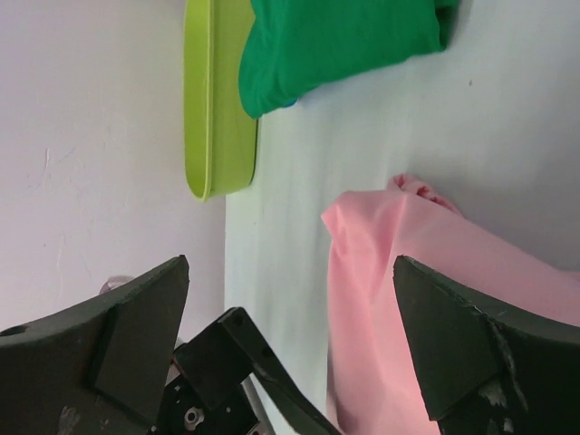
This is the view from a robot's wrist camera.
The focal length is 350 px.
Compute the distance from the fingertips to the pink fabric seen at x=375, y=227. (Unit: cm) Round it. Number only.
7
